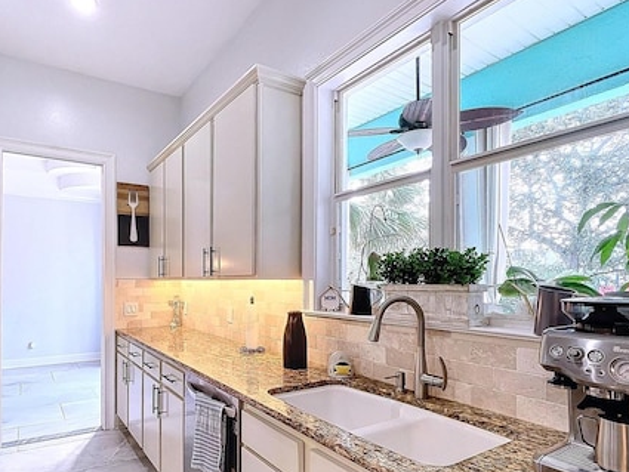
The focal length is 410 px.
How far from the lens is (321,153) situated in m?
2.27

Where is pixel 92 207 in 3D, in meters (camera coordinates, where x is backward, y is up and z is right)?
(-6.41, 0.46, -3.71)

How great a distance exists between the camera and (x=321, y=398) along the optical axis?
173cm

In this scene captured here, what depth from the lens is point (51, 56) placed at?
3148mm

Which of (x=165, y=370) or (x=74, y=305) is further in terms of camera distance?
(x=74, y=305)

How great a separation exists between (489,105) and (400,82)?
0.52 metres

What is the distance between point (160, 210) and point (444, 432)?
9.29 feet

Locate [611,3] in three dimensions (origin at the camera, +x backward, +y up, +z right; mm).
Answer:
(-1472, 695, 885)

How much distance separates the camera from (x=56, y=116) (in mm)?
3276

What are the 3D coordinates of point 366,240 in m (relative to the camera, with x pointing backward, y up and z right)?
(-2.13, -0.03, 0.24)

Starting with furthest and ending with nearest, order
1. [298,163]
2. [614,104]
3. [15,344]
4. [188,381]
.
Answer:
1. [15,344]
2. [298,163]
3. [188,381]
4. [614,104]

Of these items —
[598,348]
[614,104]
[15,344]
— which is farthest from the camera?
[15,344]

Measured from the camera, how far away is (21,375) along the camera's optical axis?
5030 millimetres

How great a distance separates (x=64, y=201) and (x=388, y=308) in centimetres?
629

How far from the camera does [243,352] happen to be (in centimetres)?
241

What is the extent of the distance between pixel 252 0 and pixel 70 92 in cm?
179

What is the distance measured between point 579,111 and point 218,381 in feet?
5.34

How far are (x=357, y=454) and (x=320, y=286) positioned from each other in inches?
47.4

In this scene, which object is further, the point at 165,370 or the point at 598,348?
the point at 165,370

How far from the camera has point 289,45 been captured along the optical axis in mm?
2549

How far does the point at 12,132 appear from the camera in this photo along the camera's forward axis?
120 inches

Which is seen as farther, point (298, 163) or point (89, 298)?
point (89, 298)

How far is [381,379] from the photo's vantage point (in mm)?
1795
